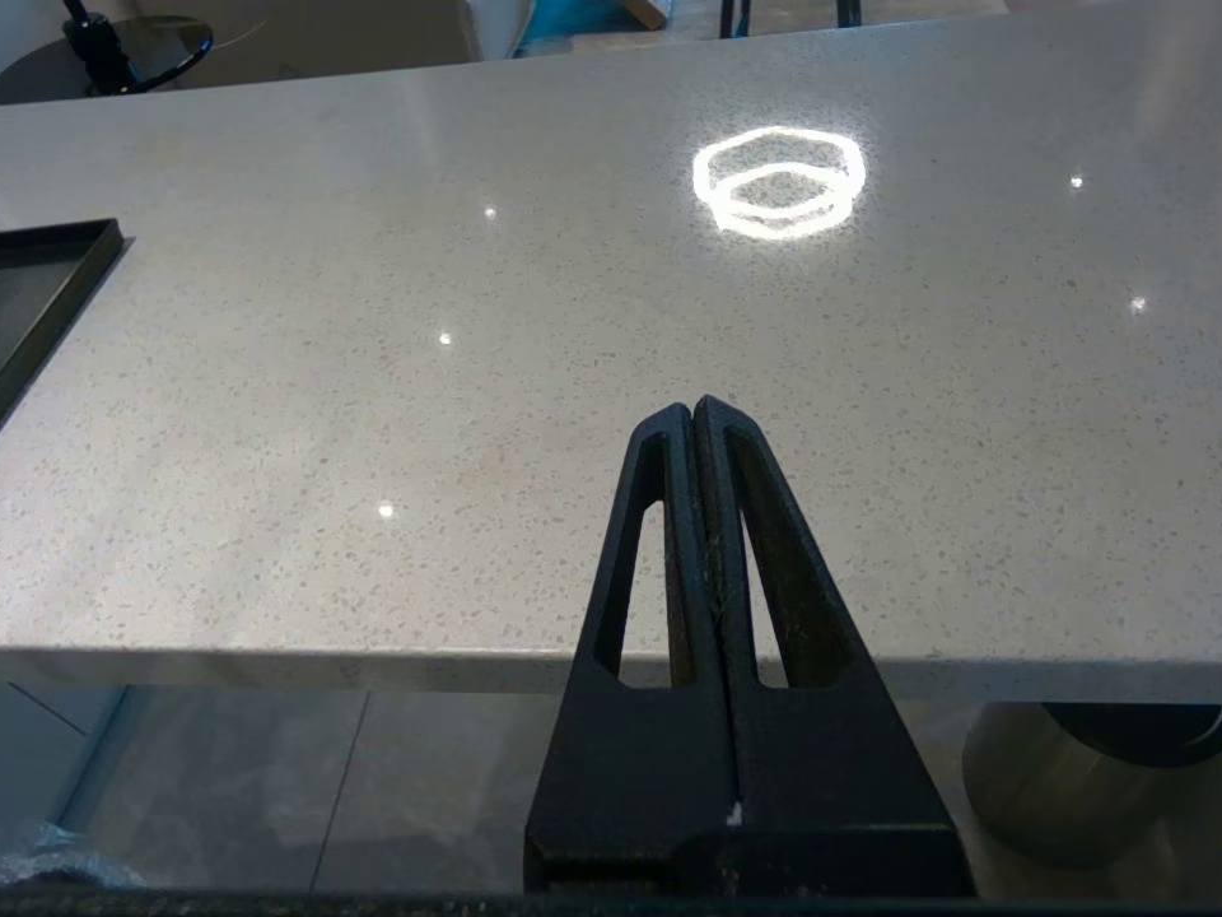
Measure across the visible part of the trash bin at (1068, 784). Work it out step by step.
Real span: about 26.0 cm
Opposite edges: (963, 784), (1185, 786)
Apparent span = sqrt((1185 - 963)^2 + (786 - 784)^2) = 222 px
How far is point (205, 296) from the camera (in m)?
0.537
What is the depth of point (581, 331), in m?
0.467
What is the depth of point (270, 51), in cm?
211.2
